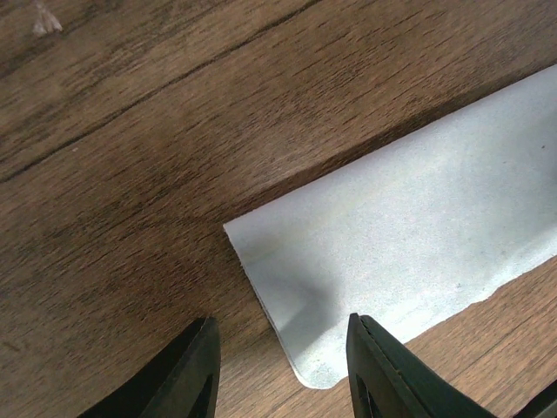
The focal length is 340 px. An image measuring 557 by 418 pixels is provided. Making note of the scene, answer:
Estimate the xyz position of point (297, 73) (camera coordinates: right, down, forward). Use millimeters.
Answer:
(4, -35, 87)

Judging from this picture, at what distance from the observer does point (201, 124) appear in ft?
0.27

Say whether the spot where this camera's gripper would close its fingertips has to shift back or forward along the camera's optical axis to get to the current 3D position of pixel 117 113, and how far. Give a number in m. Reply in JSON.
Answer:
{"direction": "back", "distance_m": 0.017}

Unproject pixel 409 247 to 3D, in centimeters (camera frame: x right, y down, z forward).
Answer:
(4.0, 1.1, 10.8)

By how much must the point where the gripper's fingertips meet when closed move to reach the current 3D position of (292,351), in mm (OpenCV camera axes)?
(3, 8, 9)

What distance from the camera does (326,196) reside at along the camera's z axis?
0.314 ft

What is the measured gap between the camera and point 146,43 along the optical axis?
76mm

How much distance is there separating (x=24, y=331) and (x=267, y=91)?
85 mm

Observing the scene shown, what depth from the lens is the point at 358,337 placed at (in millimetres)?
84

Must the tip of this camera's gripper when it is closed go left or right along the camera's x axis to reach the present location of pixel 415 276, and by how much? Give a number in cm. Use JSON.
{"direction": "right", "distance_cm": 4.3}

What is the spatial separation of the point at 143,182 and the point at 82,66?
1.10 inches

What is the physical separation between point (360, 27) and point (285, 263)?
0.218 feet

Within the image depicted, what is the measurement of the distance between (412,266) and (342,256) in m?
0.03

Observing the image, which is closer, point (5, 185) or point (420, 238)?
point (5, 185)

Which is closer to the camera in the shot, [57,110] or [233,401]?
[57,110]

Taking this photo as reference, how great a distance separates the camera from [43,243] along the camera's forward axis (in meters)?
0.08

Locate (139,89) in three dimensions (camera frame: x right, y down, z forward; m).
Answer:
(-0.033, -0.028, 0.078)

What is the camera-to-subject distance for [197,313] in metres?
0.09

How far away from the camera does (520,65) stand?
0.10 meters

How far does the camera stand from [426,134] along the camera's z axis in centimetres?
10.0

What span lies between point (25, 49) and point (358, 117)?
0.259ft

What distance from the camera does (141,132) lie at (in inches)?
3.16

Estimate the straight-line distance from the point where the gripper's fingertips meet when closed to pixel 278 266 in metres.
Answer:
0.02

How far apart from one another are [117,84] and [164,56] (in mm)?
12

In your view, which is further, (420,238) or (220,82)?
(420,238)
